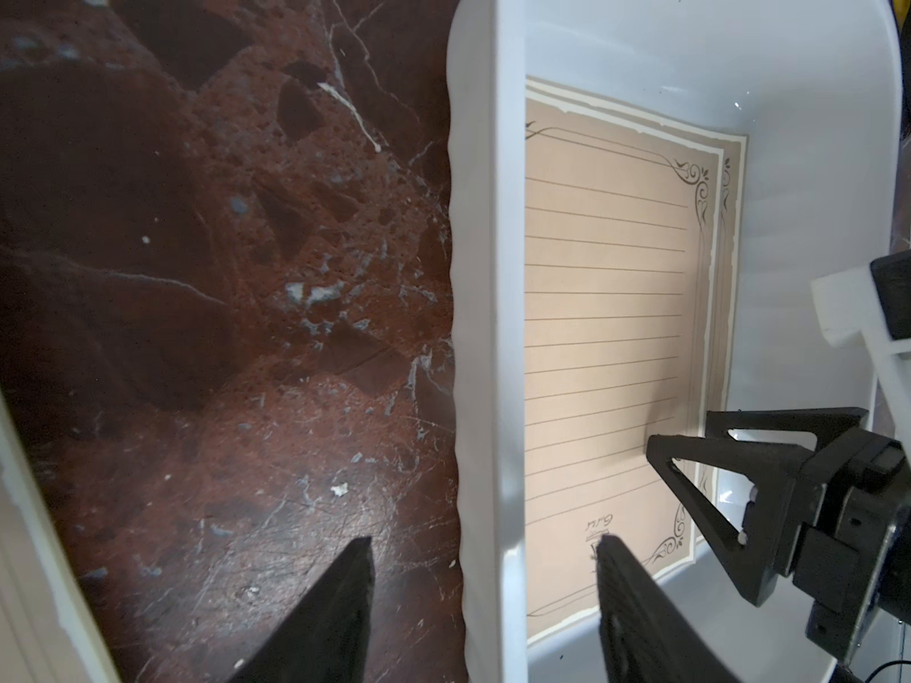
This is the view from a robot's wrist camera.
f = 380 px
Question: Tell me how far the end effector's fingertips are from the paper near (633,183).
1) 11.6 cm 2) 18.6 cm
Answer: 2

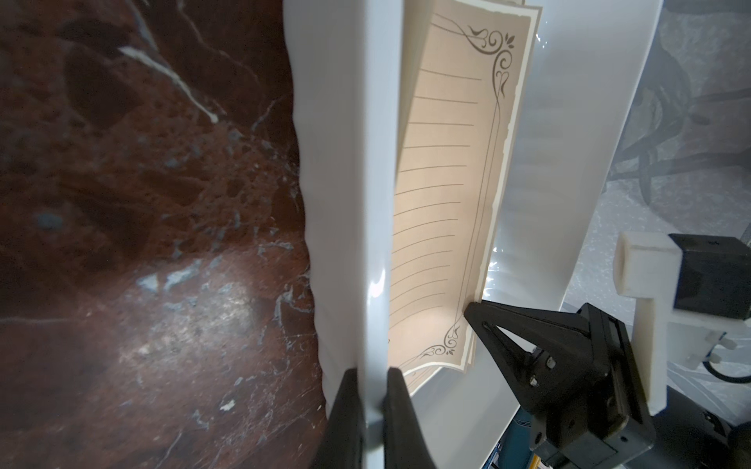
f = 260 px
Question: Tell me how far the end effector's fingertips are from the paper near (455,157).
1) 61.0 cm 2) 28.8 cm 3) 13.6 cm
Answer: 3

